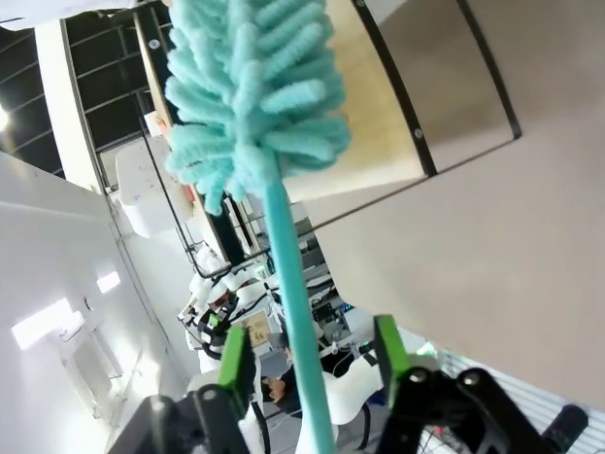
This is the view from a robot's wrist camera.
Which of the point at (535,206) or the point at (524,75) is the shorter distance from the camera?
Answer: The point at (524,75).
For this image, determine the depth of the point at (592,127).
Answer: About 24.3 cm.
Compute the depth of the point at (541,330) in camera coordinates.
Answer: About 41.6 cm.
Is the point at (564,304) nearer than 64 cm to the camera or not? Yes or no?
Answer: Yes.
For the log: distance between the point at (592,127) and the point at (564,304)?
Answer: About 23.2 cm.
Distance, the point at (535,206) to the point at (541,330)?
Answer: About 18.9 cm.
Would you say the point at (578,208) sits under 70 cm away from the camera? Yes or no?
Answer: Yes.
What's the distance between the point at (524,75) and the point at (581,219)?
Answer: About 16.4 cm.
